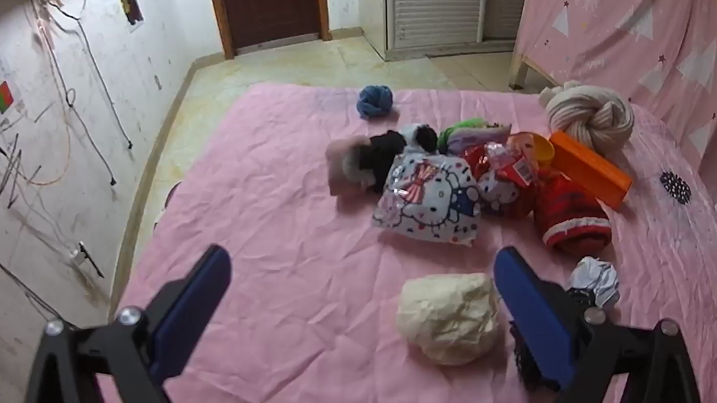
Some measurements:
1. A pointer held at the crumpled white paper ball at pixel (595,282) should indicate the crumpled cream paper ball at pixel (449,318). Which way in the image does it aim horizontally, right or left?
(A) left (B) right
(A) left
2. Compared with the crumpled white paper ball at pixel (595,282), which side edge of the frame is the blue yarn ball at pixel (375,101) closer to, left or right?
(A) left (B) right
(A) left
3. If the items were listed from top to bottom as they appear in the image, would the blue yarn ball at pixel (375,101) come before the crumpled white paper ball at pixel (595,282)?
(A) yes (B) no
(A) yes
4. To touch the crumpled white paper ball at pixel (595,282), would the camera have to travel farther than the blue yarn ball at pixel (375,101) is from it?
(A) yes (B) no
(B) no
5. Sorting the blue yarn ball at pixel (375,101) and the crumpled cream paper ball at pixel (449,318) by pixel row counted from the top, largest first, which ends up first in the list: the crumpled cream paper ball at pixel (449,318) or the blue yarn ball at pixel (375,101)?
(A) the crumpled cream paper ball (B) the blue yarn ball
(A) the crumpled cream paper ball
